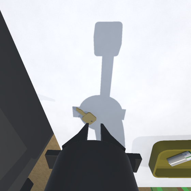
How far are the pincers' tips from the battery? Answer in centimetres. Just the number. 21.7
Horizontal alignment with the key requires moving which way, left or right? left
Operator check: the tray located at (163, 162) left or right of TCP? right
